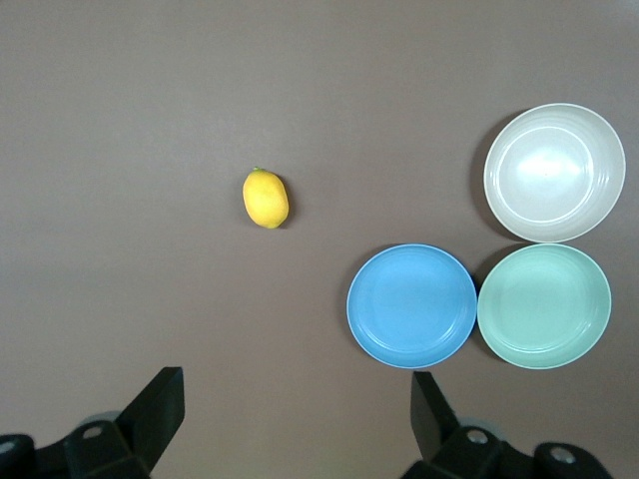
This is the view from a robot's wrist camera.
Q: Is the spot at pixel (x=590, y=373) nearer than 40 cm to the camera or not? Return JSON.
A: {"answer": false}
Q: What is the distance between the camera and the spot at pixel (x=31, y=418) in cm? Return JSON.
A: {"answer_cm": 67.9}
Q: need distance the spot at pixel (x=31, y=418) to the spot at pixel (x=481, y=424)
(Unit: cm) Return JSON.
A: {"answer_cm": 77.9}
